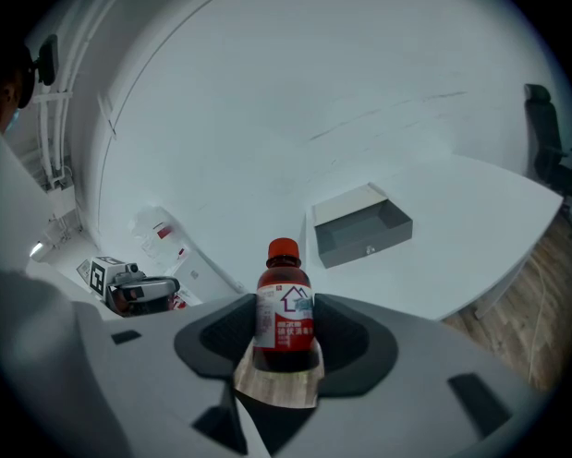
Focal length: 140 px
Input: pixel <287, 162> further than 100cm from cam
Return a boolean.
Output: false
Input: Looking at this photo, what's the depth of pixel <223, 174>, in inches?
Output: 25.4in
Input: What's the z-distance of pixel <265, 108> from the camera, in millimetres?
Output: 474mm
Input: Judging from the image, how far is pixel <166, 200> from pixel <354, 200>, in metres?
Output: 1.074m
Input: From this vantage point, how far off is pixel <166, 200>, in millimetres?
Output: 757mm
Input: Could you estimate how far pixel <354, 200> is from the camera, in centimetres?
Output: 40.4cm
